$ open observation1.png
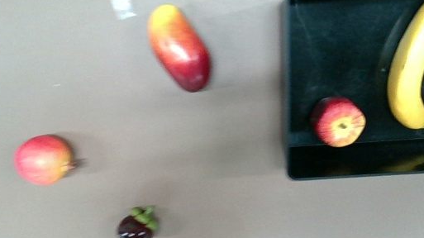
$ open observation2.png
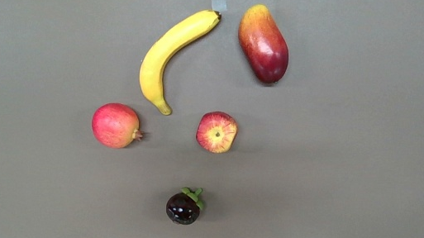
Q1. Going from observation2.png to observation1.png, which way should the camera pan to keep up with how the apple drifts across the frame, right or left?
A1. right

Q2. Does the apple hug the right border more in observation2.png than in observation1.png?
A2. no

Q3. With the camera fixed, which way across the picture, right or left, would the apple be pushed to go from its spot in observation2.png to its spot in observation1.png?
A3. right

